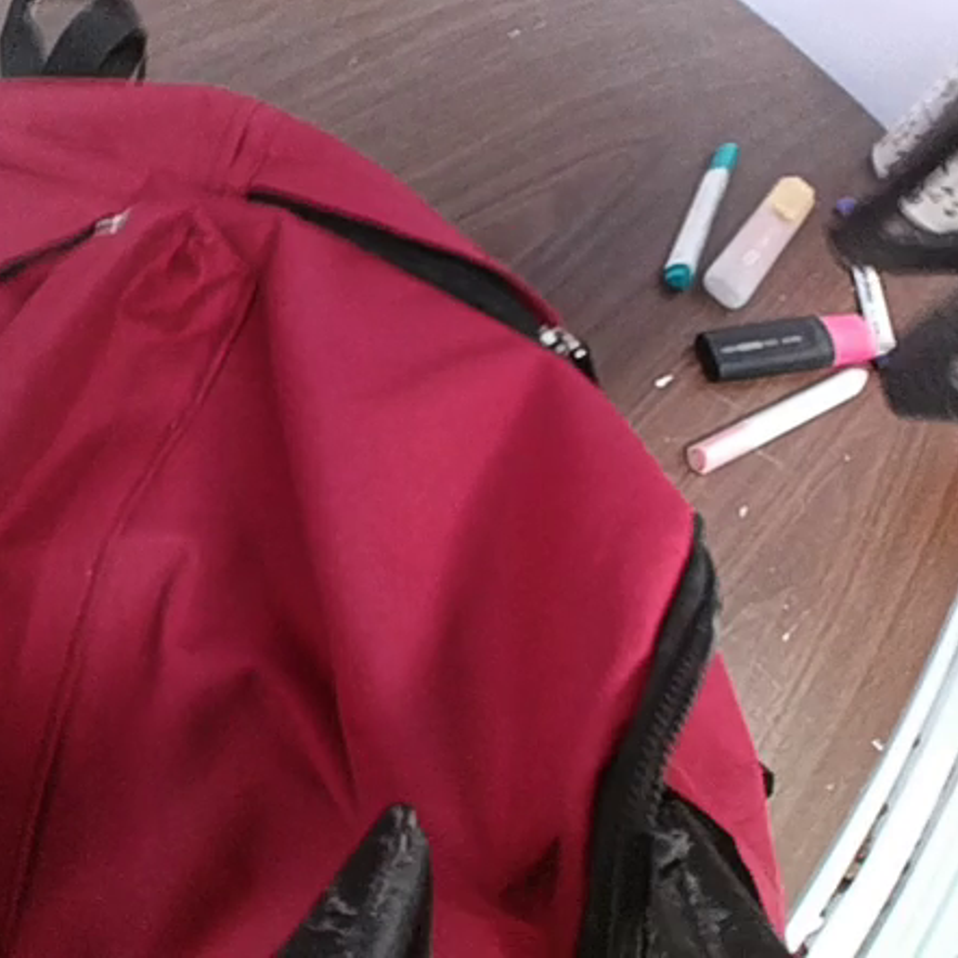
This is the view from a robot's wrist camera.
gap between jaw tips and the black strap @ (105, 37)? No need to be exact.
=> 12 inches
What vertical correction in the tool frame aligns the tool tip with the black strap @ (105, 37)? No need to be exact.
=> 6 inches up
